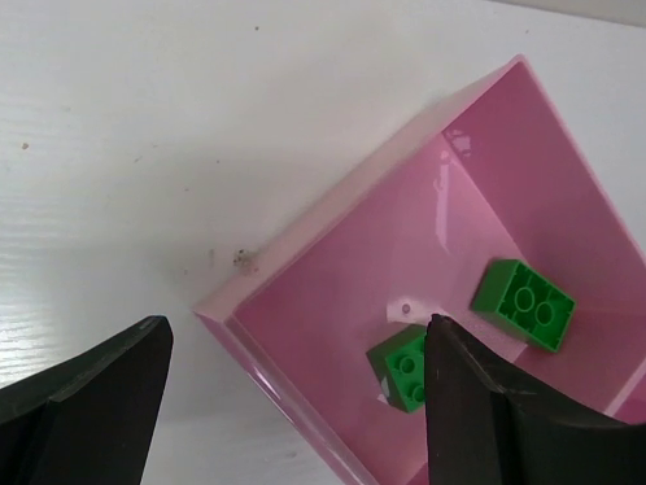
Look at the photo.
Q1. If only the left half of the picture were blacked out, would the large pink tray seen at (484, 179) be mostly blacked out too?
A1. no

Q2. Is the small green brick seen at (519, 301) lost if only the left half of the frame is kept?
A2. yes

